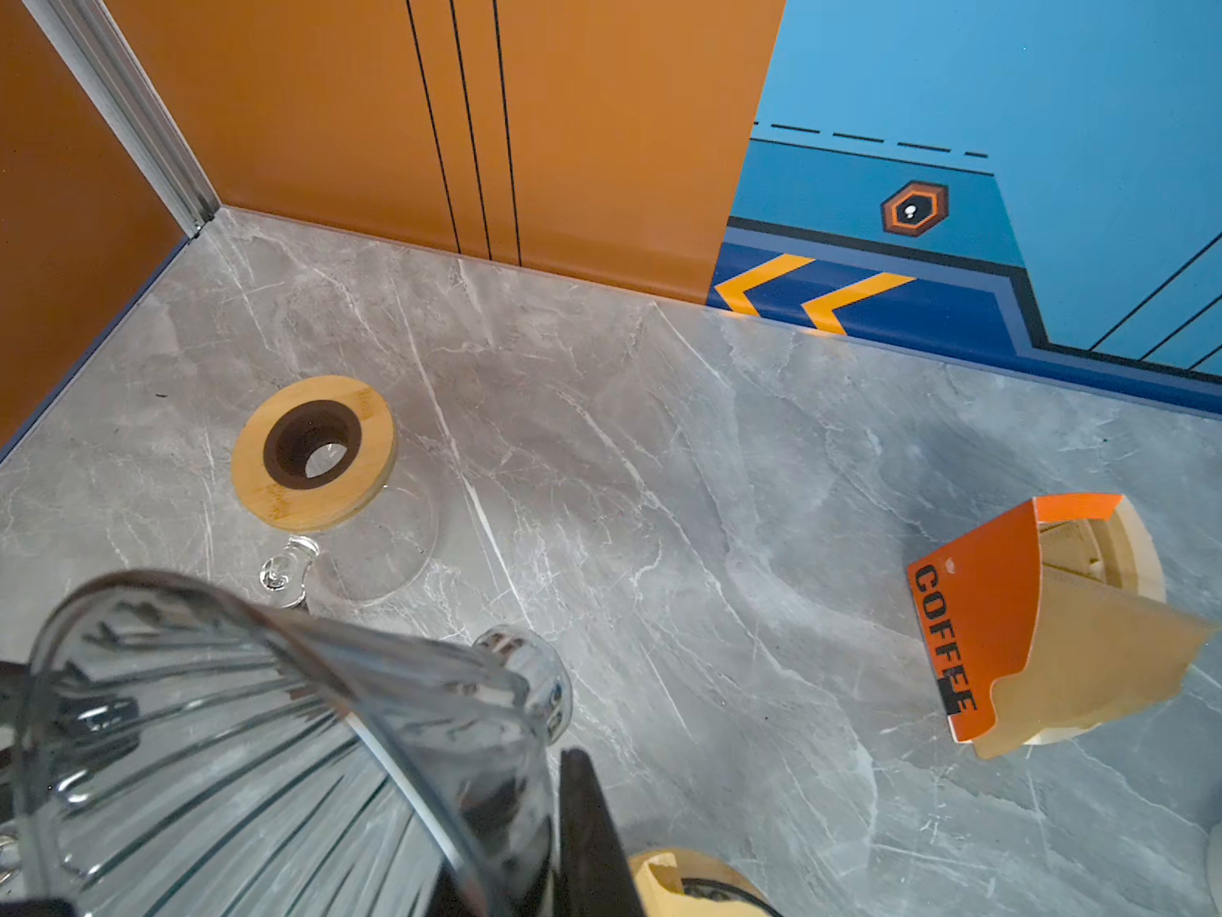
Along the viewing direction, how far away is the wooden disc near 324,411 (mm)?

Roughly 344 millimetres.

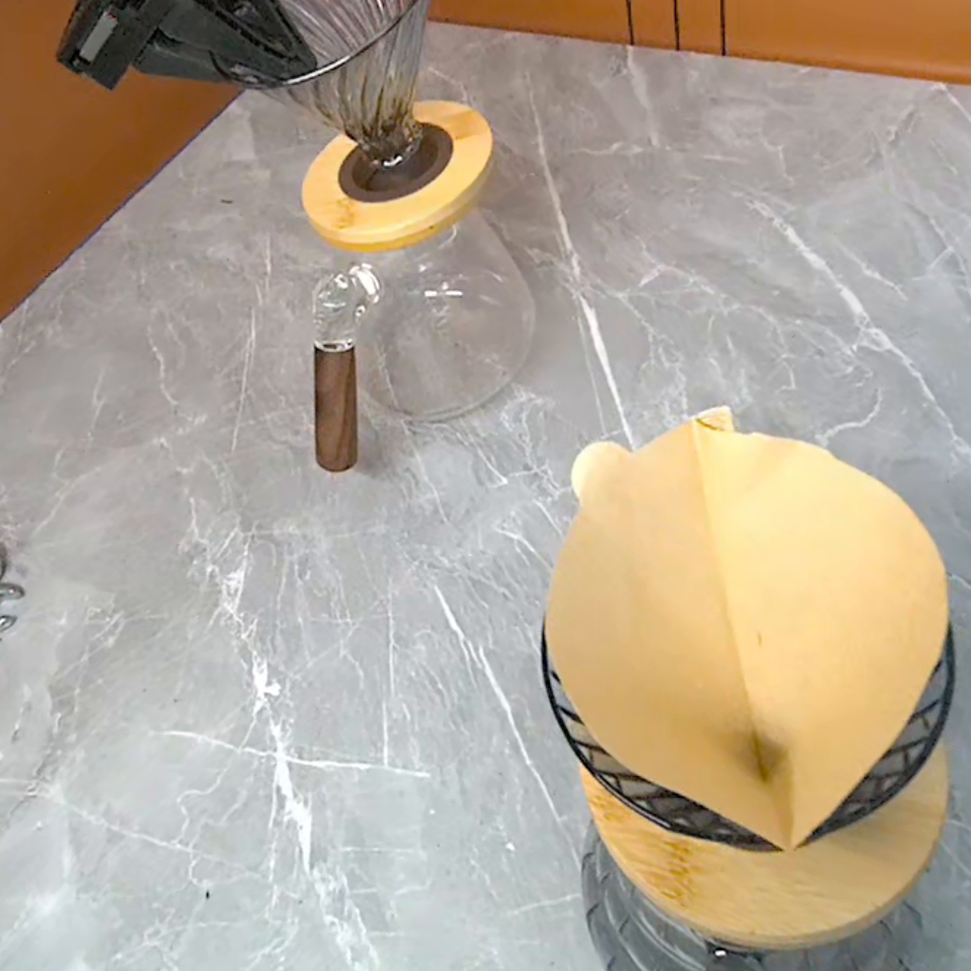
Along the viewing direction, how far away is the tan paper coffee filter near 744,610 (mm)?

Roughly 275 millimetres.

